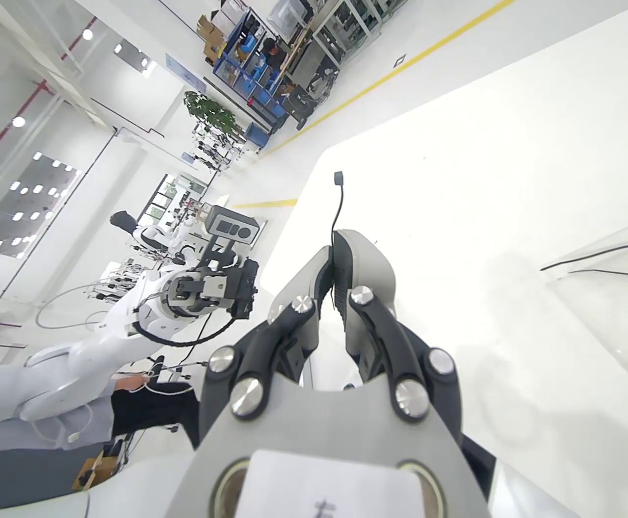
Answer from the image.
Operator: Can you see whether the surface at (446, 58) or the surface at (280, 339) is farther from the camera?
Robot: the surface at (446, 58)
Operator: the depth at the surface at (405, 136)?
Robot: about 53.7 cm
Operator: How far from the surface at (446, 58) is the surface at (446, 493)?
Robot: about 241.6 cm
Operator: How far back from the lens is the surface at (230, 20)?
Robot: about 373.7 cm
Operator: Please determine whether the surface at (446, 493) is closer to the camera than the surface at (558, 97). (yes/no)
Robot: yes
